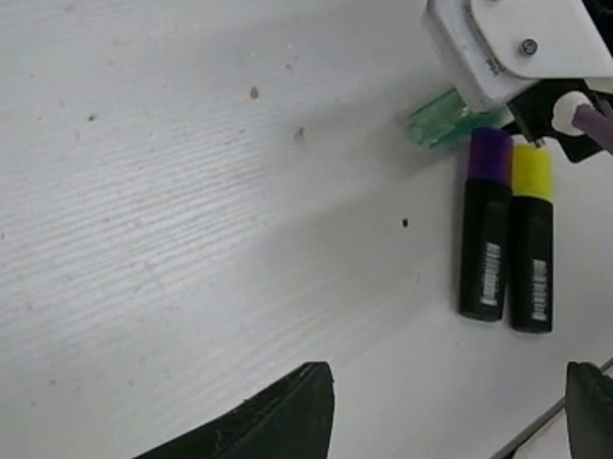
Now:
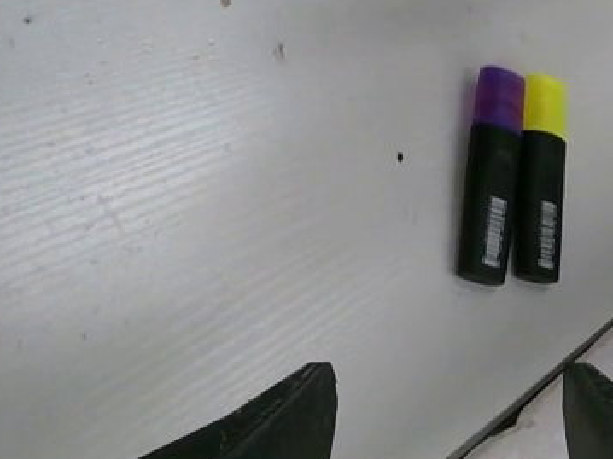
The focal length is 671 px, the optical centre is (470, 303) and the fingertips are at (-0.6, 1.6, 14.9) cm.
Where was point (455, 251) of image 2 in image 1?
[456, 293]
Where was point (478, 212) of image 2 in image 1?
[476, 257]
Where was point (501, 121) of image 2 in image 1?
[494, 175]
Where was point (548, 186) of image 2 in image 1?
[539, 245]
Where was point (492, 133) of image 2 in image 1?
[486, 186]
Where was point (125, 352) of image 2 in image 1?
[165, 397]
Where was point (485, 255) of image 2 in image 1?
[483, 295]
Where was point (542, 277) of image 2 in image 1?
[536, 328]
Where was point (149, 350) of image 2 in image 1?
[185, 395]
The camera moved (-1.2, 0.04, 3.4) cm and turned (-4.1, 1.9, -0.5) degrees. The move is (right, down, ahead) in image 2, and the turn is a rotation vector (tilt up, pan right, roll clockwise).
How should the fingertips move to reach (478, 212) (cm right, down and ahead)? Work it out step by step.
Match in image 1: (476, 257)
Lens distortion: small
Without the rotation = (476, 257) rotated by (4.1, -1.9, 0.5) degrees = (454, 208)
Parallax in x = 454 - 478 = -24 px
Pixels from centre = 454 - 470 = -16 px
Depth = (focal length × move right - pixels from centre × move ahead) / parallax = (671 × (-1.2) - (-16) × 3.4) / (-24) = (-805.2 - (-54.4)) / (-24) = -750.8 / (-24) = 31.3 cm
Right of the camera = (x - centre x) × depth / focal length = (478 - 470) × 31.3 / 671 = 0.4 cm
Down from the camera = (y - centre y) × depth / focal length = (212 - 303) × 31.3 / 671 = -4.2 cm
Offset = (right, down, depth) - fingertips = (0.4, -4.2, 31.3) - (-0.6, 1.6, 14.9) = (1.0, -5.8, 16.4) cm
Is that point where the fingertips would close? no
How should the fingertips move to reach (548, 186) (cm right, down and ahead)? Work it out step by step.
Match in image 1: (539, 245)
Lens distortion: small
Without the rotation = (539, 245) rotated by (4.1, -1.9, 0.5) degrees = (518, 197)
Parallax in x = 518 - 548 = -30 px
Pixels from centre = 518 - 470 = 48 px
Depth = (focal length × move right - pixels from centre × move ahead) / parallax = (671 × (-1.2) - 48 × 3.4) / (-30) = (-805.2 - 163.2) / (-30) = -968.4 / (-30) = 32.3 cm
Right of the camera = (x - centre x) × depth / focal length = (548 - 470) × 32.3 / 671 = 3.8 cm
Down from the camera = (y - centre y) × depth / focal length = (186 - 303) × 32.3 / 671 = -5.6 cm
Offset = (right, down, depth) - fingertips = (3.8, -5.6, 32.3) - (-0.6, 1.6, 14.9) = (4.4, -7.2, 17.4) cm
Is that point where the fingertips would close? no
